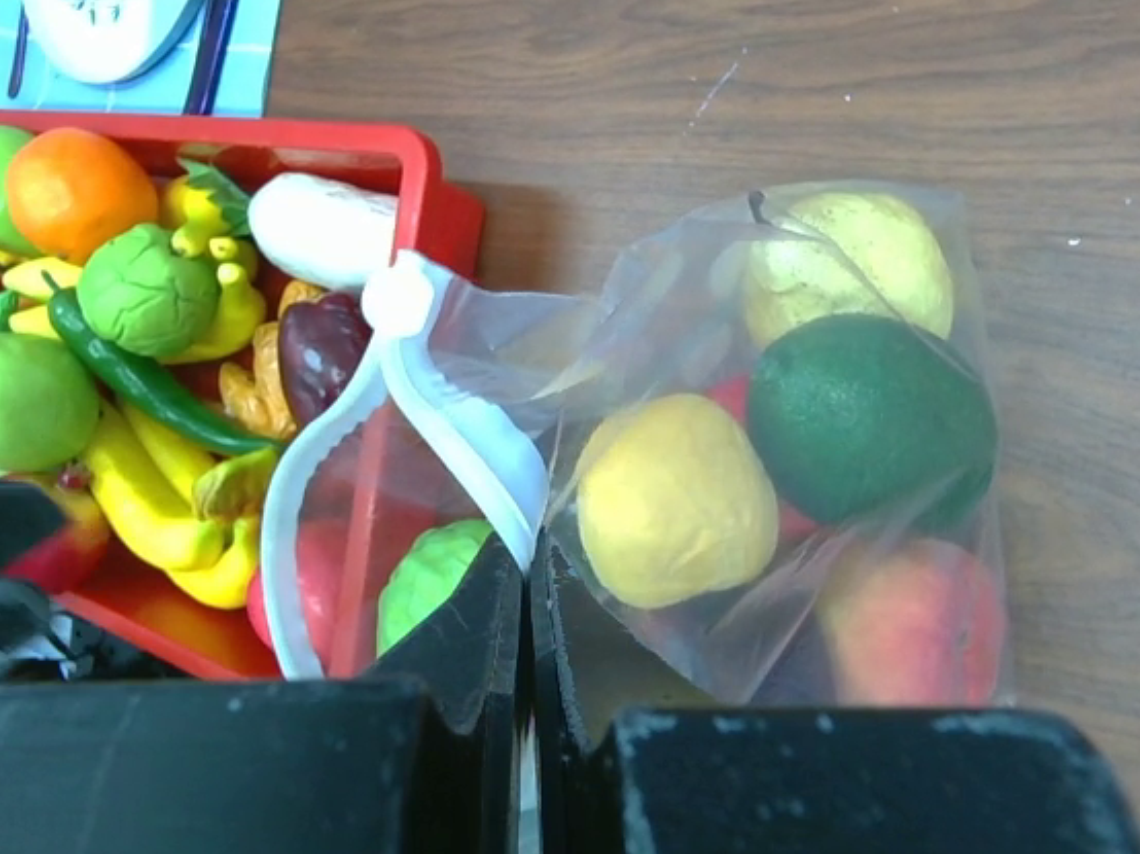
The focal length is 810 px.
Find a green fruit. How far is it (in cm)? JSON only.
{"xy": [869, 416], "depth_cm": 22.5}
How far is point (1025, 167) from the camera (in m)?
0.309
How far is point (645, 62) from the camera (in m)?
0.380
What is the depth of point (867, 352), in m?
0.234
